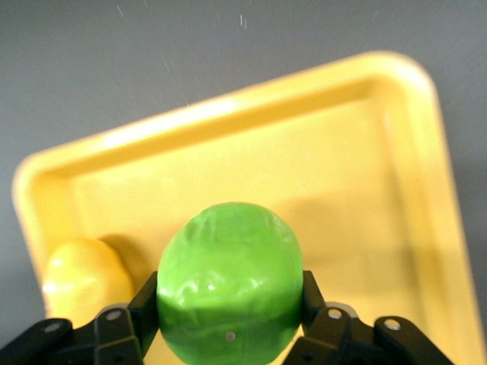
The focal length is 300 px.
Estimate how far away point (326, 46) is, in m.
0.213
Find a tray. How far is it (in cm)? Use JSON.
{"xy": [342, 175], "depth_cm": 21.8}
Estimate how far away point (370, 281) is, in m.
0.224
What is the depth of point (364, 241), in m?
0.221
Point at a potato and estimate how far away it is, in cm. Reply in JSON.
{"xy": [84, 277], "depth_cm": 21.6}
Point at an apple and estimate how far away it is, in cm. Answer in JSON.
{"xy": [228, 282], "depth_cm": 11.6}
